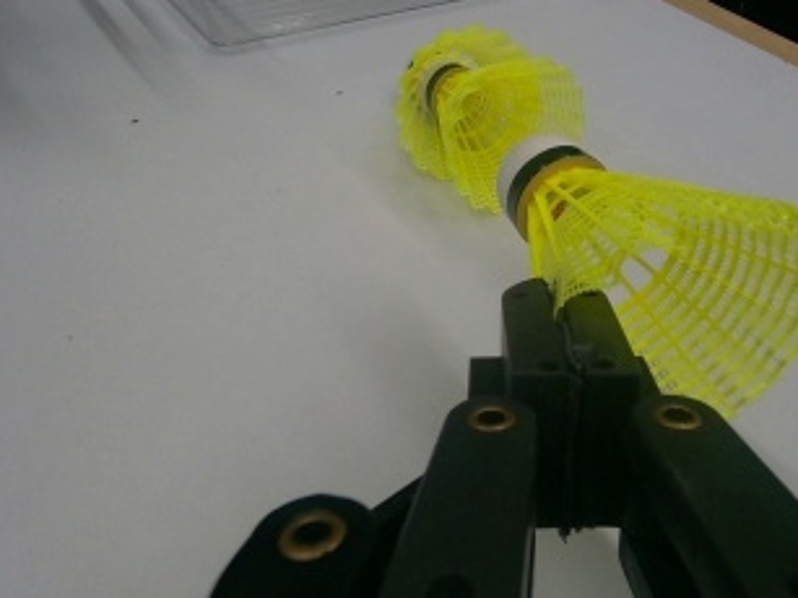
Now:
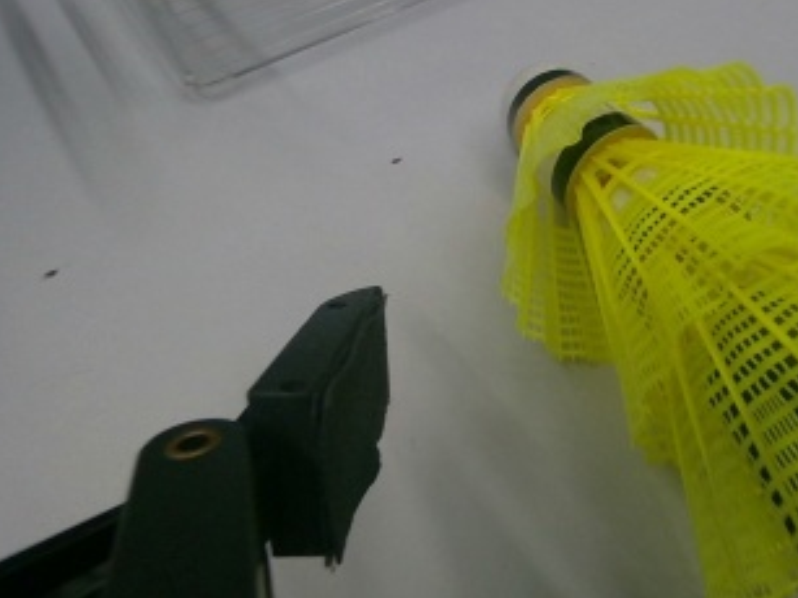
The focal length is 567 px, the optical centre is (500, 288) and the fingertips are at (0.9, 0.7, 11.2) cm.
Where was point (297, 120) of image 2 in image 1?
[280, 70]
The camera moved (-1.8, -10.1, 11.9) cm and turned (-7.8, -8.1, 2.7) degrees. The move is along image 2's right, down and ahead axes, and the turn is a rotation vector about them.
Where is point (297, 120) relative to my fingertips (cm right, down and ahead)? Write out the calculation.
In image 1: (280, 70)
Lens distortion: small
With the camera's turn undone = (280, 70) rotated by (7.8, 8.1, -2.7) degrees = (346, -2)
Parallax in y = -2 - 120 = -122 px
Pixels from centre = -2 - 288 = -290 px
Depth = (focal length * move down - pixels from centre * move ahead) / parallax = (567 * (-10.1) - (-290) * 11.9) / (-122) = (-5726.7 - (-3451)) / (-122) = -2275.7 / (-122) = 18.7 cm
Right of the camera = (x - centre x) * depth / focal length = (297 - 500) * 18.7 / 567 = -6.7 cm
Down from the camera = (y - centre y) * depth / focal length = (120 - 288) * 18.7 / 567 = -5.5 cm
Offset = (right, down, depth) - fingertips = (-6.7, -5.5, 18.7) - (0.9, 0.7, 11.2) = (-7.6, -6.2, 7.5) cm
Is that point where the fingertips would close? no
